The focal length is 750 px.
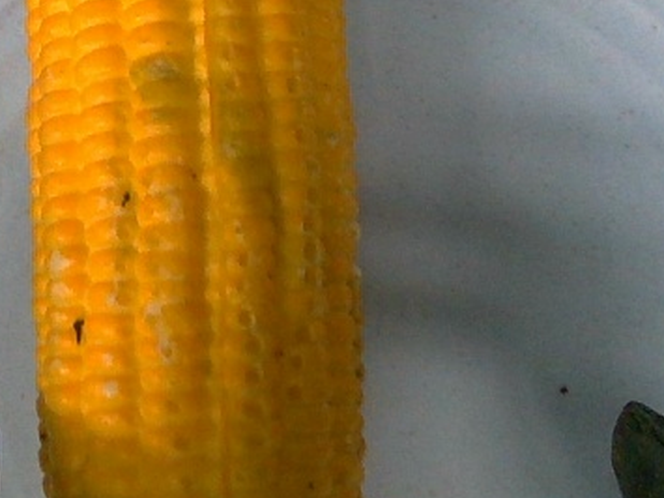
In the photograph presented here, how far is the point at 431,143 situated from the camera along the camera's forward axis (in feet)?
0.456

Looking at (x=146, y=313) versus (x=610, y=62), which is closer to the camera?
(x=146, y=313)

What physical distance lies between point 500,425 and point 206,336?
0.067 m

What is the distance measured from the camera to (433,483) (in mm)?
131

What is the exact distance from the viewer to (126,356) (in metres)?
0.087

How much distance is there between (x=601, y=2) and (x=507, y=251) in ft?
0.161

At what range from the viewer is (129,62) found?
0.092m

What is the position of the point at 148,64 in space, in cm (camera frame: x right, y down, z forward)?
(-2.3, -2.3, 9.2)

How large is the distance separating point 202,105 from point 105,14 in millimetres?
19

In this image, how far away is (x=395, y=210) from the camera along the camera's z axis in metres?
0.137

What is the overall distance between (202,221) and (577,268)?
0.252 feet

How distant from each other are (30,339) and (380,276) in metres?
0.063

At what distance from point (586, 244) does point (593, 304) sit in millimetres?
11

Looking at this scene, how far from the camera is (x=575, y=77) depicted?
0.469 ft

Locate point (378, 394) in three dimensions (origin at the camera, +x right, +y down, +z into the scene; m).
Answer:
(0.008, 0.025, 0.132)

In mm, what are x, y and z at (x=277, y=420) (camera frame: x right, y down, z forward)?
(-7, 20, 88)

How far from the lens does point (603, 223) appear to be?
0.458 feet

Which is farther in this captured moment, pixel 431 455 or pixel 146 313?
pixel 431 455

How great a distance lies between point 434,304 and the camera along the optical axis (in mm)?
135

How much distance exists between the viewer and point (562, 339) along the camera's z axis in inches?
5.35
